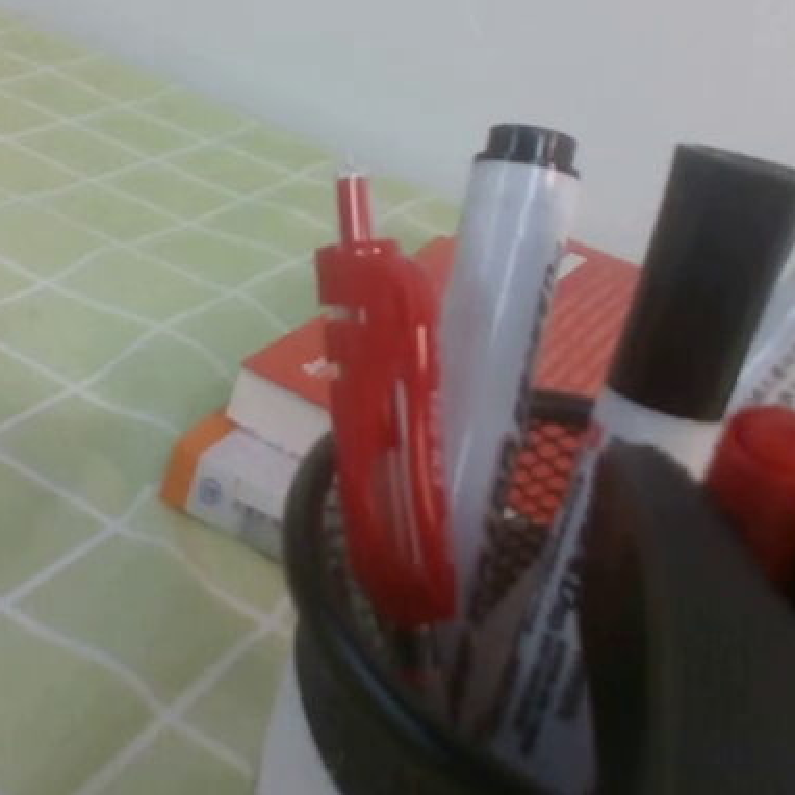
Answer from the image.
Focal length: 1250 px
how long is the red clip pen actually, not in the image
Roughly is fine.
0.05 m.
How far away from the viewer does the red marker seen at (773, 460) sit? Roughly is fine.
0.11 m.
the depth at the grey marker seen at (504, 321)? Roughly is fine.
0.17 m.
